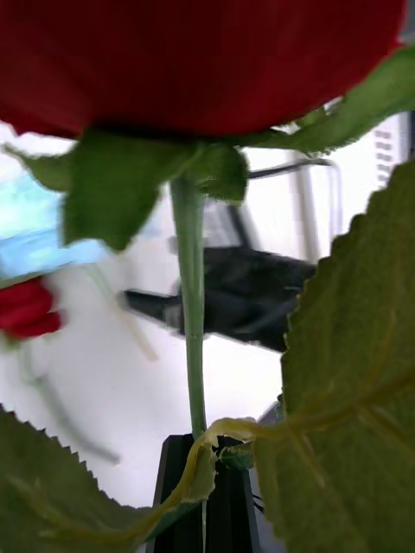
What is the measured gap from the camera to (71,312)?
1.268 feet

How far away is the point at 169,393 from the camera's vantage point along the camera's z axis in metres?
0.50

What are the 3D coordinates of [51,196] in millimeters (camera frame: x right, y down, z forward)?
(-125, -65, 274)

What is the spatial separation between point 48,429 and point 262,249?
42.7 centimetres

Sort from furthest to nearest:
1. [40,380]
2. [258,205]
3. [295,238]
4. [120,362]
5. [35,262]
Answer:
[295,238]
[258,205]
[120,362]
[40,380]
[35,262]

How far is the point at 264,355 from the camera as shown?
645mm

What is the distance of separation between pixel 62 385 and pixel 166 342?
14.8cm

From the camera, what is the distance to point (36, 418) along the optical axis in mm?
370

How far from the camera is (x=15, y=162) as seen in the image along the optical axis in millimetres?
335

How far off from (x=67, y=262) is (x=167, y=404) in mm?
298

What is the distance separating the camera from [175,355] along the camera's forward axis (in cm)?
49.6

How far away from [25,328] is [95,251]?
0.10 metres

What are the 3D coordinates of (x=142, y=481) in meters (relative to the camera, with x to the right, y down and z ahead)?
(-0.090, 0.291, 0.476)

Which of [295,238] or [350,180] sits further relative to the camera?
[350,180]

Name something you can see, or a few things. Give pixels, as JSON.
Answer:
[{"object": "red rose", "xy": [190, 60]}]

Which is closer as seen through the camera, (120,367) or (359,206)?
(120,367)

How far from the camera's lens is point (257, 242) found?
1.976 feet

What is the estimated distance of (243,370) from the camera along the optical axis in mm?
606
